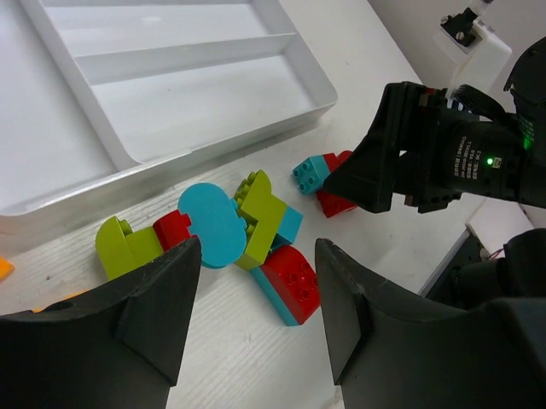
Prompt: If the hand keeps moving straight where it points, how far until the fingertips are level with the small teal block at (257, 273)? In centimetres, please. A rough figure will do. Reply in plain English.
Response: The small teal block at (257, 273) is 6cm ahead.

